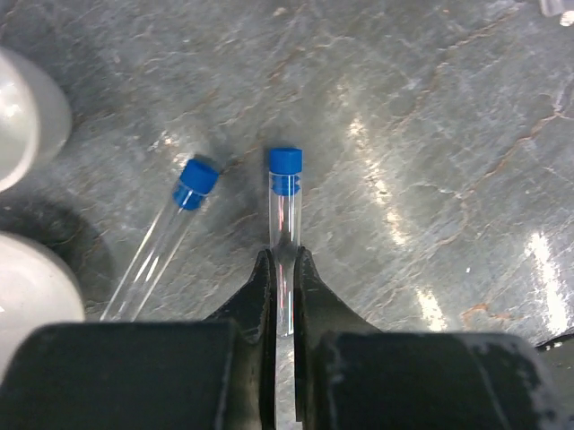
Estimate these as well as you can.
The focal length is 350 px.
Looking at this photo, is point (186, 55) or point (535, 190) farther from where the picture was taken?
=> Point (535, 190).
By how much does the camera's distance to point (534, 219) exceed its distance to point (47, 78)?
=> Roughly 4.8 cm.
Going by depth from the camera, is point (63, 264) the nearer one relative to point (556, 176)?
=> Yes.
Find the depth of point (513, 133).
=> Roughly 14.7 cm.
